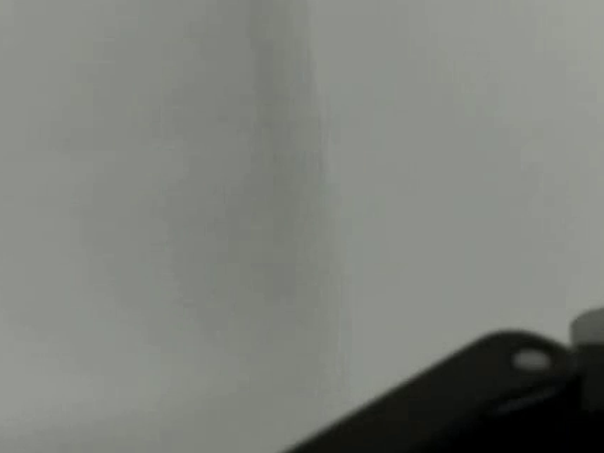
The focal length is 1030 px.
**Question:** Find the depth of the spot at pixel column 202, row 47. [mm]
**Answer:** 283 mm.

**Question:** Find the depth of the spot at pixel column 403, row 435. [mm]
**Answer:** 106 mm.

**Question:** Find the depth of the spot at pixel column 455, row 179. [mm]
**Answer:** 296 mm.

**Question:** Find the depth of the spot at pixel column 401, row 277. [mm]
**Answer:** 313 mm.

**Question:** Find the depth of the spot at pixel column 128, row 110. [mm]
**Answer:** 294 mm.

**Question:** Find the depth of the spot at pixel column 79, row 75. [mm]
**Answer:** 290 mm.

